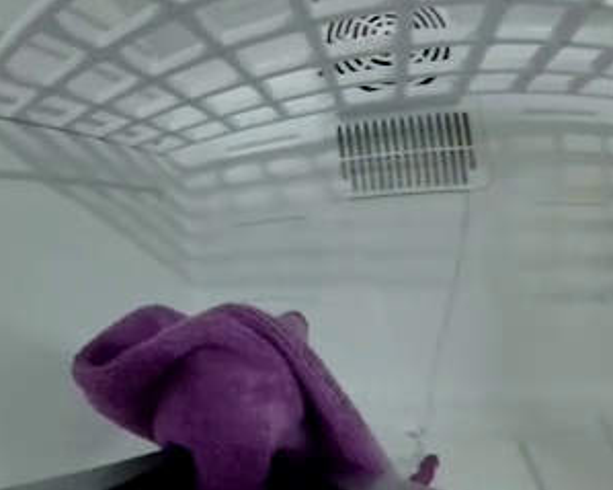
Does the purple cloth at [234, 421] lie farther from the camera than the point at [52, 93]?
nope
